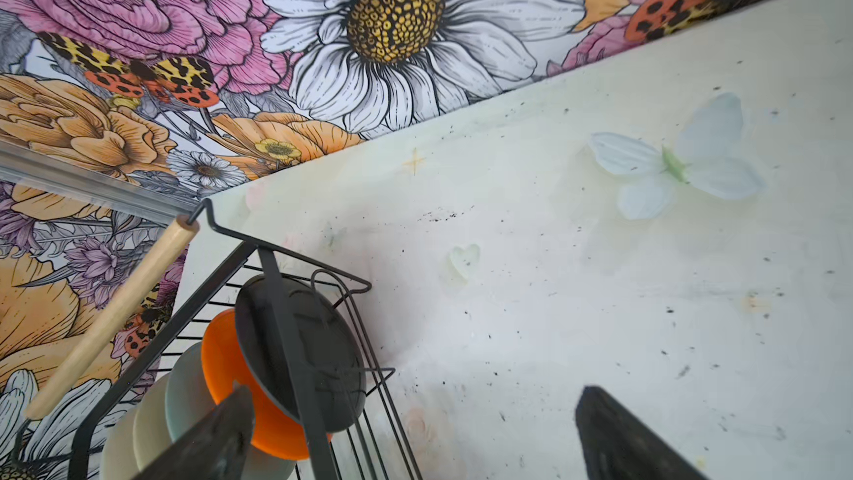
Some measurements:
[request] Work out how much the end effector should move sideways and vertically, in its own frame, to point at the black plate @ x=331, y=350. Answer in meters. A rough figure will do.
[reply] 0.07 m left / 0.14 m down
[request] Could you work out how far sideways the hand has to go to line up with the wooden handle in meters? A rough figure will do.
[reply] 0.18 m left
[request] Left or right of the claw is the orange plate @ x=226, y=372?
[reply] Left
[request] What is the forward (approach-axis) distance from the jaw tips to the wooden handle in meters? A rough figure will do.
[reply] 0.16 m
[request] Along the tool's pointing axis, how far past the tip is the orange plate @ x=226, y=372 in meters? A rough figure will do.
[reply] 0.10 m
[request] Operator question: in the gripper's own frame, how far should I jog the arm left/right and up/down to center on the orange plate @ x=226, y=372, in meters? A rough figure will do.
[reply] 0.13 m left / 0.11 m down
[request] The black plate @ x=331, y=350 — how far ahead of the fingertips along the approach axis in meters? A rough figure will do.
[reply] 0.15 m
